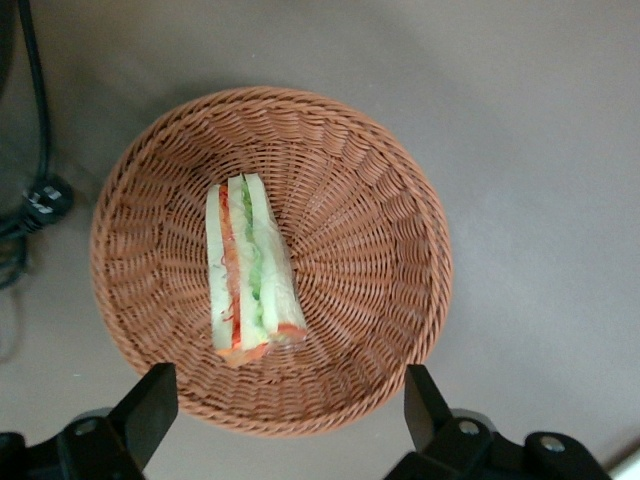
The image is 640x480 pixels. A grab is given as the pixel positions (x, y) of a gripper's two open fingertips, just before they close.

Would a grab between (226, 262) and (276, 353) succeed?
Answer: No

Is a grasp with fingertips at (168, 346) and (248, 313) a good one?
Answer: No

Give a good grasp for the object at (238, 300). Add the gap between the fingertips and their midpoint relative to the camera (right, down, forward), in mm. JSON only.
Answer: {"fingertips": [[201, 298], [290, 276]], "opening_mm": 65, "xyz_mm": [-53, 29, 268]}

